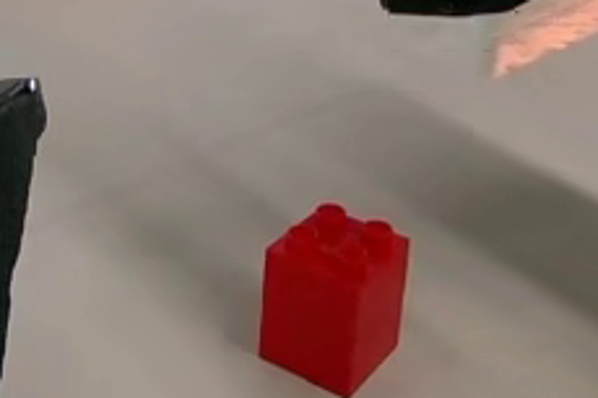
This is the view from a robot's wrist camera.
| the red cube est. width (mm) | 42 |
